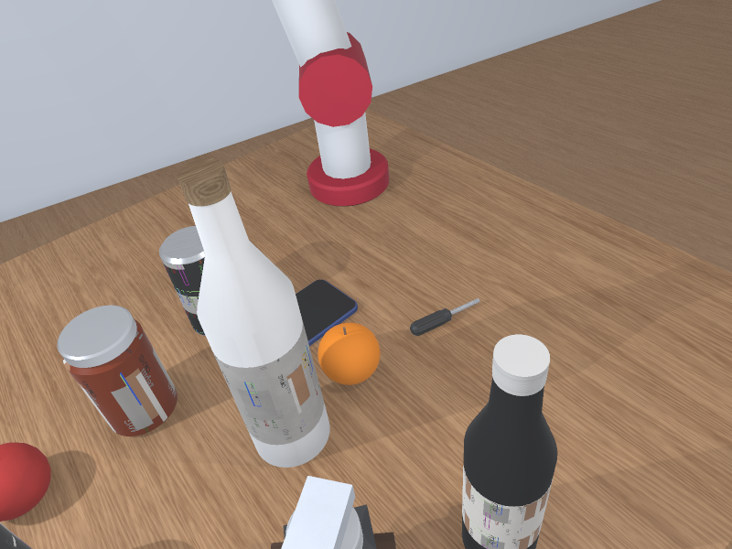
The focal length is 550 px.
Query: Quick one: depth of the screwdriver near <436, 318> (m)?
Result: Approximately 0.621 m.
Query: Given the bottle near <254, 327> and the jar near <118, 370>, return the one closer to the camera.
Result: The bottle.
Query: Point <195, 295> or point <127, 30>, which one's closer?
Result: Point <195, 295>.
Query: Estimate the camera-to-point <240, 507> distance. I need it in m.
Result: Approximately 0.494 m.
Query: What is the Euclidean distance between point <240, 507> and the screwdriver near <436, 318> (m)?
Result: Approximately 0.282 m.
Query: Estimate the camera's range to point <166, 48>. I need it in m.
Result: Approximately 2.395 m.
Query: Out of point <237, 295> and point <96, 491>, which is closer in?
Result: Point <237, 295>.
